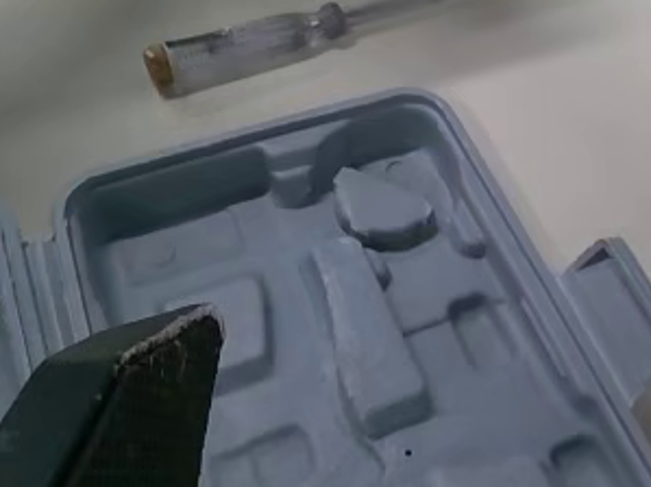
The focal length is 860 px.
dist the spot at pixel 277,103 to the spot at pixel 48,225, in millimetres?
81 millimetres
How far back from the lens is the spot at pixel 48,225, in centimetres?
26 centimetres
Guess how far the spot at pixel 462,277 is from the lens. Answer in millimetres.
234 millimetres
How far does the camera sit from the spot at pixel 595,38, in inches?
12 inches
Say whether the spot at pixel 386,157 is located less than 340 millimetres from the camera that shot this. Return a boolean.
True
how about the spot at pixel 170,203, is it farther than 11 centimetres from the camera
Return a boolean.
True
